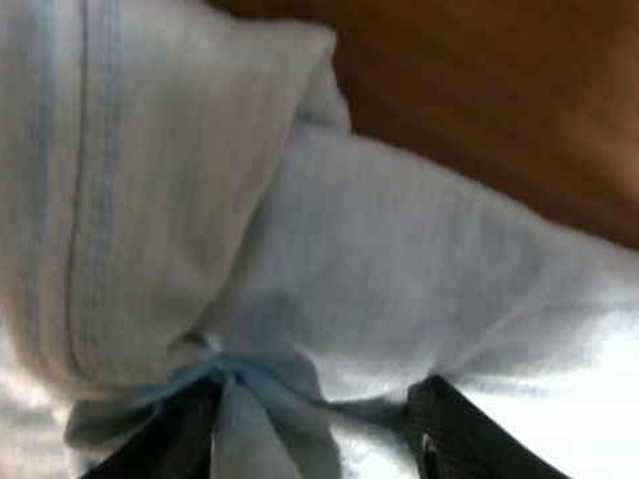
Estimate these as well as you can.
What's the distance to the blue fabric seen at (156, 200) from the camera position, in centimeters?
Depth: 7.4 cm.

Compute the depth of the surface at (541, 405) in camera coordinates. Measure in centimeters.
That's 10.2 cm.

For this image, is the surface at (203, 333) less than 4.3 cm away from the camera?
no

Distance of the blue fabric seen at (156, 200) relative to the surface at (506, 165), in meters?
About 0.067 m apart.

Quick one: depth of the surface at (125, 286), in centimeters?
The depth is 7.7 cm.

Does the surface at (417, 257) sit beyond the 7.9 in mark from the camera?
no

